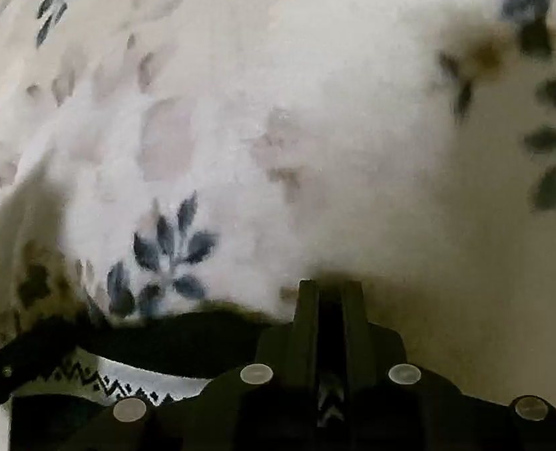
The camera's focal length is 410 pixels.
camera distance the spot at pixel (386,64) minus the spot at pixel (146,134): -4 cm
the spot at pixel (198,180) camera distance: 14 cm
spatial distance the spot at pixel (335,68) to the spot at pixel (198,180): 6 cm
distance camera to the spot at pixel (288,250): 12 cm
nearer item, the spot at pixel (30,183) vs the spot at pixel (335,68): the spot at pixel (335,68)
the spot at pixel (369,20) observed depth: 12 cm
